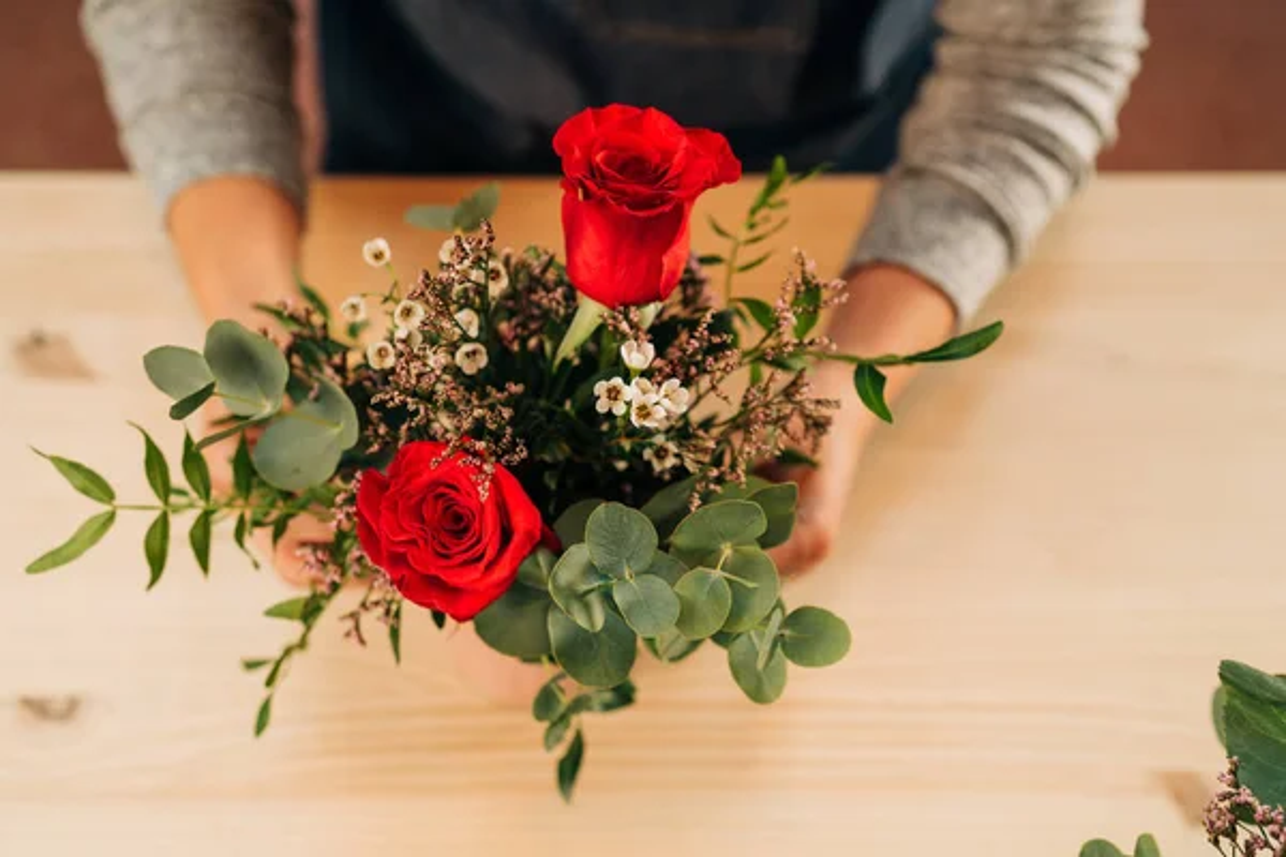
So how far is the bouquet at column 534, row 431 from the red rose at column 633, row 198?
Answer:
Approx. 0.139m
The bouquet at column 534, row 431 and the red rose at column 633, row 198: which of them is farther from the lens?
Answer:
The bouquet
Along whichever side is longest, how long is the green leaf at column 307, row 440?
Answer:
Approx. 0.046m
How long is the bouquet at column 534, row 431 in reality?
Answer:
Approx. 0.394m
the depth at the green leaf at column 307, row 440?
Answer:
Approx. 0.707m
